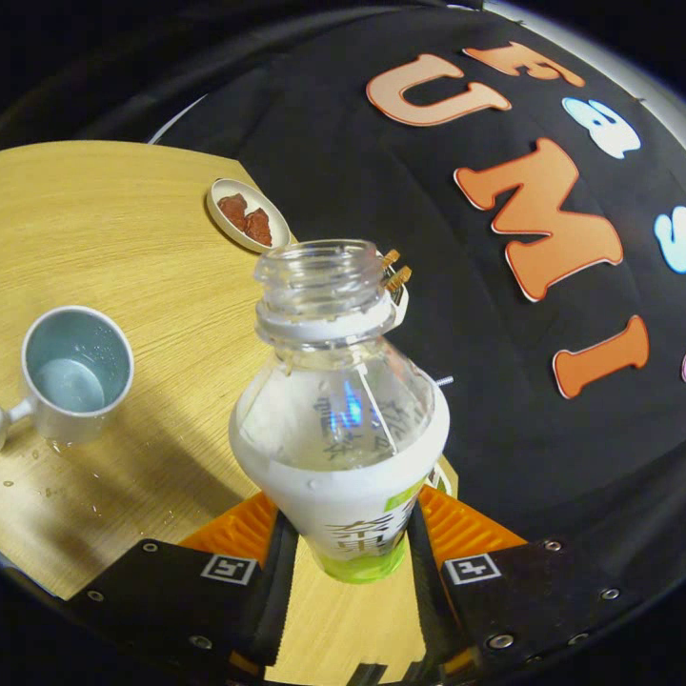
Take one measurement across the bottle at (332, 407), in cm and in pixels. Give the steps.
Real size ≈ 5.8 cm
Edges: (243, 392), (448, 427)
Apparent size = √((448 − 243)² + (427 − 392)²) = 208 px
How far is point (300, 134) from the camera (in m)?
0.58
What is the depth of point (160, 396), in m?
0.26
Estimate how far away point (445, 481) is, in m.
0.64
